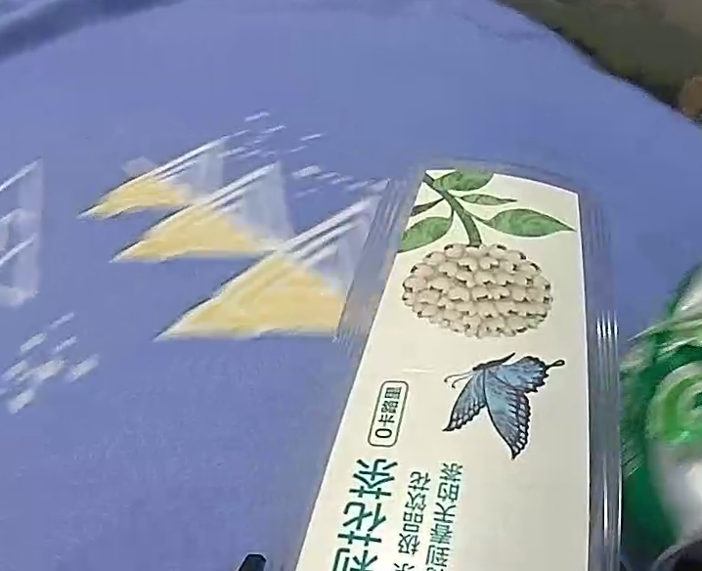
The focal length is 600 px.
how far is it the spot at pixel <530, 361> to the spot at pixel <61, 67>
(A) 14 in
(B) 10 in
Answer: A
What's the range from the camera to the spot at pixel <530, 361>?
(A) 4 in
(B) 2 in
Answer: A
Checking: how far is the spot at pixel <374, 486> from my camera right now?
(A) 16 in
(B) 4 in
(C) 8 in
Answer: B
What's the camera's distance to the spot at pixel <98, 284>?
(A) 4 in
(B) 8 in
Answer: B
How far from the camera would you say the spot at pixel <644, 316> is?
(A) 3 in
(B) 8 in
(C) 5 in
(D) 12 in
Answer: B
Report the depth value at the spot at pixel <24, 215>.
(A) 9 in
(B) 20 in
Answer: A
